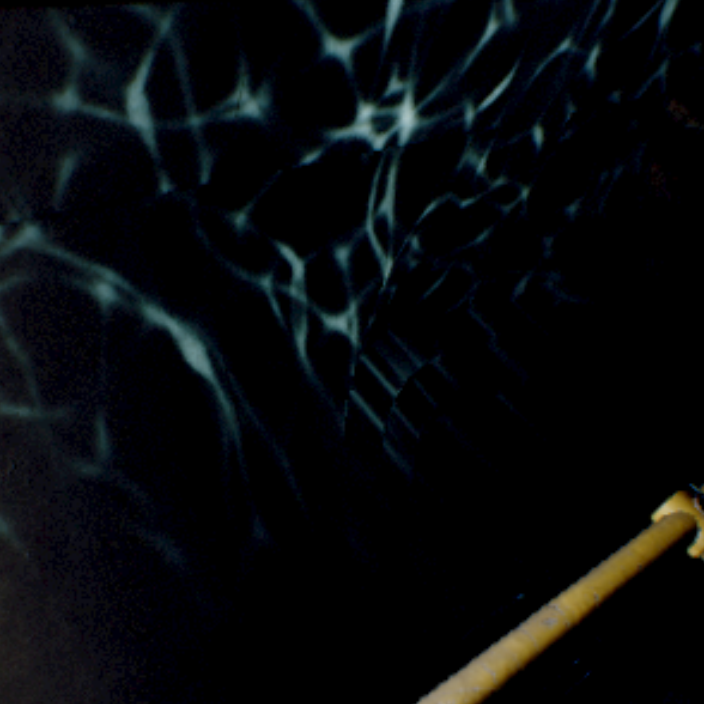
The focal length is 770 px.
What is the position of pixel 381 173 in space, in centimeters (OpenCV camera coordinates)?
(15, -100, 472)

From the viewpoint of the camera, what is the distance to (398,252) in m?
5.12

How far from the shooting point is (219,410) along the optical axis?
421 cm

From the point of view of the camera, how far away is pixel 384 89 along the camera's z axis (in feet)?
13.6

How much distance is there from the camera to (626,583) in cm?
90

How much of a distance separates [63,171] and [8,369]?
0.94 meters

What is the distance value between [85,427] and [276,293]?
1.34 metres

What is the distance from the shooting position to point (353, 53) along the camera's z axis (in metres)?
3.83

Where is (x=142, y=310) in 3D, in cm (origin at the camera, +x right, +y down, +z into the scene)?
(-107, -19, 383)

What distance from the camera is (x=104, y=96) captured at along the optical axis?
3.04m

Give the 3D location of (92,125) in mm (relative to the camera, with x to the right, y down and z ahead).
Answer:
(-1034, -862, 3081)

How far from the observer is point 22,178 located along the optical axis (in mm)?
3007

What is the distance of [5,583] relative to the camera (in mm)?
3357

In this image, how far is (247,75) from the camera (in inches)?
137

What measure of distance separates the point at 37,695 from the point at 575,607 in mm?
3256
